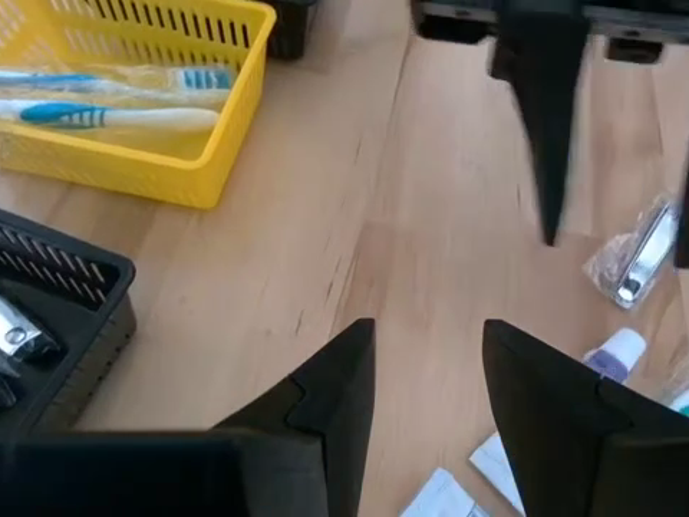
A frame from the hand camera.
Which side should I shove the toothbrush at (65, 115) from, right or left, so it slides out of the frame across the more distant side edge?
Left
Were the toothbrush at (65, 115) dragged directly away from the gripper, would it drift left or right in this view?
Left
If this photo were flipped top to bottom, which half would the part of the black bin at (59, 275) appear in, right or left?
Left
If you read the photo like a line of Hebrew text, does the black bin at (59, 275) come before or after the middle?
After
